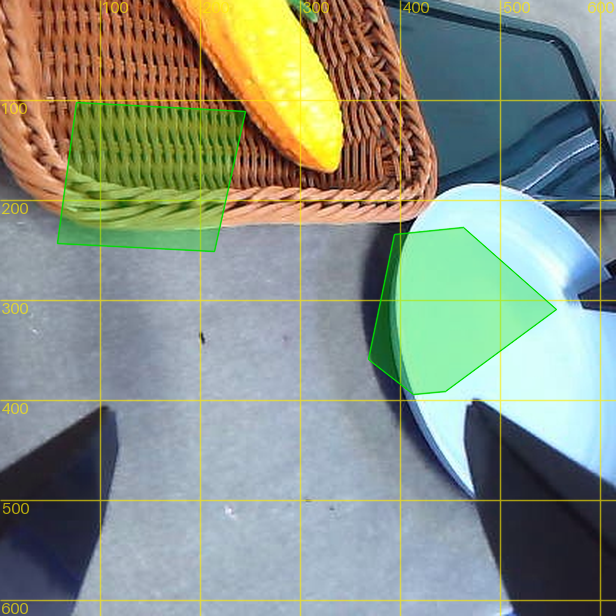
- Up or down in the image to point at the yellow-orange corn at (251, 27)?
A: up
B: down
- A: up
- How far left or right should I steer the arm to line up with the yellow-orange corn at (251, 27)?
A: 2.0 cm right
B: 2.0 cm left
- B: 2.0 cm left
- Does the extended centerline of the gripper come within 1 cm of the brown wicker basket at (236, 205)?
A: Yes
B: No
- B: No
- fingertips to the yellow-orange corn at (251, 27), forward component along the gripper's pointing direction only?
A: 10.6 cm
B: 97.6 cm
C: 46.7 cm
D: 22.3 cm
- D: 22.3 cm
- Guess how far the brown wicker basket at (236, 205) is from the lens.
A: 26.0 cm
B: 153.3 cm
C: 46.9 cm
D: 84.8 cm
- A: 26.0 cm
